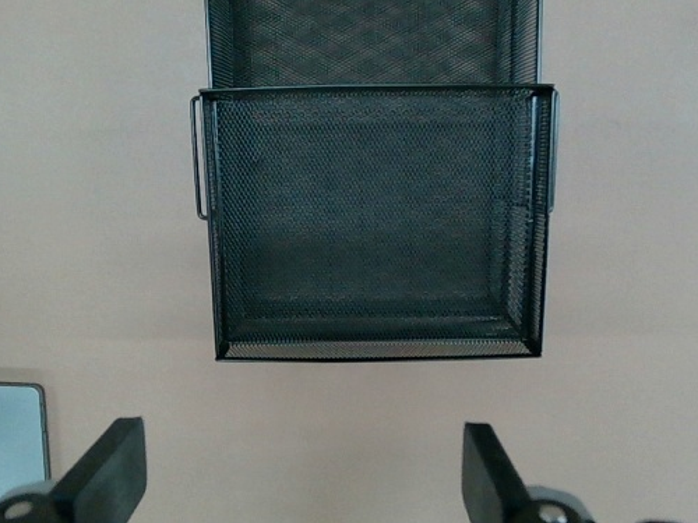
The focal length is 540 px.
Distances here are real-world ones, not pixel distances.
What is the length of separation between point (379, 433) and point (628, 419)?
0.876 ft

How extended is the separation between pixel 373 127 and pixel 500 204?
14.2 centimetres

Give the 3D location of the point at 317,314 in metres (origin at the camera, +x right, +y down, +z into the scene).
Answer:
(-0.032, 0.053, 0.550)

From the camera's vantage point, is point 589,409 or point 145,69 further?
point 589,409

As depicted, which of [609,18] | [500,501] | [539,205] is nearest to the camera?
[500,501]

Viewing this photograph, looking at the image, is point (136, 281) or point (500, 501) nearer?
point (500, 501)

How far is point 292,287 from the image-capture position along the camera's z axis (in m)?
0.550

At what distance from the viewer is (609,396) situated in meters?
0.578

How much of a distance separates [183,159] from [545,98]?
13.30 inches

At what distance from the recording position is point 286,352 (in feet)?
1.360

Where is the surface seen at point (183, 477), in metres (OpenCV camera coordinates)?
(-0.181, 0.236, 0.597)

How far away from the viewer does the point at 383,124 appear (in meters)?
0.519

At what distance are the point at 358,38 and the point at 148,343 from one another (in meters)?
0.375

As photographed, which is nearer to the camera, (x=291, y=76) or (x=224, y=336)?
(x=224, y=336)

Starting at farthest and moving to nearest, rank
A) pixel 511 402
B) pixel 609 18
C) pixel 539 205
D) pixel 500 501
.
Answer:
pixel 511 402, pixel 609 18, pixel 539 205, pixel 500 501

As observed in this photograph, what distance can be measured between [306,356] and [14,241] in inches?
13.74

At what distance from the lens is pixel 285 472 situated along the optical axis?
59.5cm

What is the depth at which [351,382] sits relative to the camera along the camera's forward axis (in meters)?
0.575

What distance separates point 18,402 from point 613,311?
63.2cm

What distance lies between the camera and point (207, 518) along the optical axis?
0.607 metres

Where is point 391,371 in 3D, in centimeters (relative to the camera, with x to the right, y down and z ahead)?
(4.4, 11.5, 57.2)

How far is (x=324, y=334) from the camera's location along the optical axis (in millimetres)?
442

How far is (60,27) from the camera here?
1.641ft
